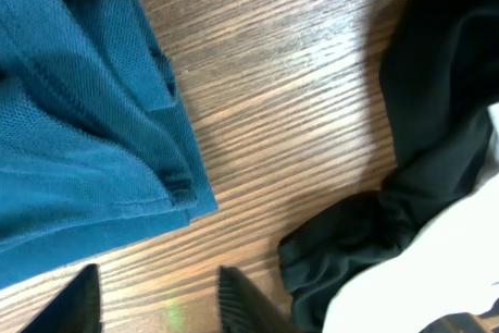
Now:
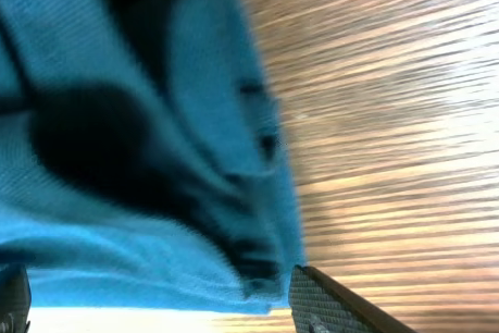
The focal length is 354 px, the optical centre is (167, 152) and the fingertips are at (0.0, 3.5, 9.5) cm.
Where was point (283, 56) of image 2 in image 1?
[167, 30]
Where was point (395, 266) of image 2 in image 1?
[262, 171]
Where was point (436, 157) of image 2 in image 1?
[269, 87]
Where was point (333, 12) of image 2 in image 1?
[192, 0]
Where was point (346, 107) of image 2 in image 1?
[211, 61]
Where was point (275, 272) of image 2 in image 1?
[189, 185]
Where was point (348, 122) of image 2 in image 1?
[214, 71]
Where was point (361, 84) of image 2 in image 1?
[217, 44]
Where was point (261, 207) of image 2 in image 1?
[172, 137]
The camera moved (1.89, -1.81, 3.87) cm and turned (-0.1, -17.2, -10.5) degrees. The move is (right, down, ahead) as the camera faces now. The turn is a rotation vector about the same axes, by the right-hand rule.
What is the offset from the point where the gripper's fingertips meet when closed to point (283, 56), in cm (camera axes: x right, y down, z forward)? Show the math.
In image 1: (167, 30)
Lens distortion: small
Without the rotation = (167, 30) rotated by (0.1, 17.2, 10.5) degrees = (300, 35)
Disparity in y = 35 − 56 = -21 px
Pixels from centre = 35 − 152 = -117 px
Depth = (focal length × move down − pixels from centre × move ahead) / disparity = (354 × (-1.81) − (-117) × 3.87) / (-21) = (-640.74 − (-452.79)) / (-21) = -187.95 / (-21) = 8.9 cm
Right of the camera = (x − centre x) × depth / focal length = (283 − 167) × 8.9 / 354 = 2.9 cm
Down from the camera = (y − centre y) × depth / focal length = (56 − 152) × 8.9 / 354 = -2.4 cm
Offset = (right, down, depth) − fingertips = (2.9, -2.4, 8.9) − (0.0, 3.5, 9.5) = (2.9, -5.9, -0.6) cm
If I closed now, would that point be between the fingertips? no
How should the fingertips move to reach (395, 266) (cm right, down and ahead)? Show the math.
In image 1: (262, 171)
Lens distortion: small
Without the rotation = (262, 171) rotated by (0.1, 17.2, 10.5) degrees = (383, 203)
Disparity in y = 203 − 266 = -63 px
Pixels from centre = 203 − 152 = 51 px
Depth = (focal length × move down − pixels from centre × move ahead) / disparity = (354 × (-1.81) − 51 × 3.87) / (-63) = (-640.74 − 197.37) / (-63) = -838.11 / (-63) = 13.3 cm
Right of the camera = (x − centre x) × depth / focal length = (395 − 167) × 13.3 / 354 = 8.6 cm
Down from the camera = (y − centre y) × depth / focal length = (266 − 152) × 13.3 / 354 = 4.3 cm
Offset = (right, down, depth) − fingertips = (8.6, 4.3, 13.3) − (0.0, 3.5, 9.5) = (8.6, 0.8, 3.8) cm
If I closed now, would that point be between the fingertips? no
